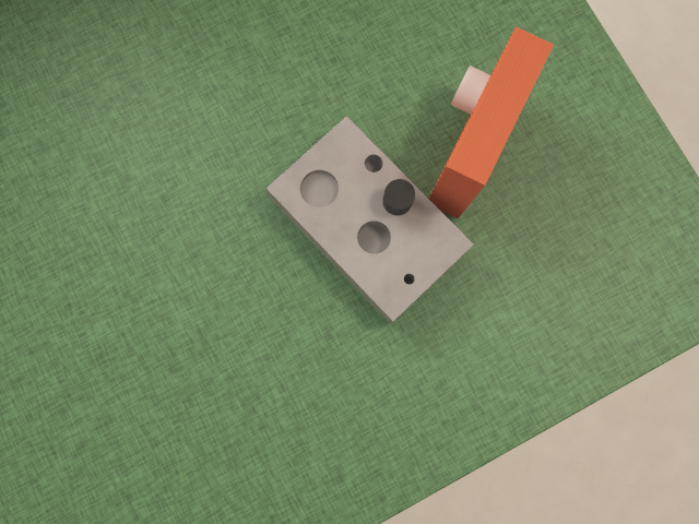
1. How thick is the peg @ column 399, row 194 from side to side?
3.2 centimeters
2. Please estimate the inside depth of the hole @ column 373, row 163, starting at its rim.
2.1 centimeters
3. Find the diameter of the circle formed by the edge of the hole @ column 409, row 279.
1.1 centimeters
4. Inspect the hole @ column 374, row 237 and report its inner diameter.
3.5 centimeters
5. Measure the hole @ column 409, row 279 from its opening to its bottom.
2.2 centimeters
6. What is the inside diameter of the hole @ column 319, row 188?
4.1 centimeters
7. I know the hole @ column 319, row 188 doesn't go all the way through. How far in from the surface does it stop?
1.0 centimeters
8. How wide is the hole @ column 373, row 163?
2.0 centimeters
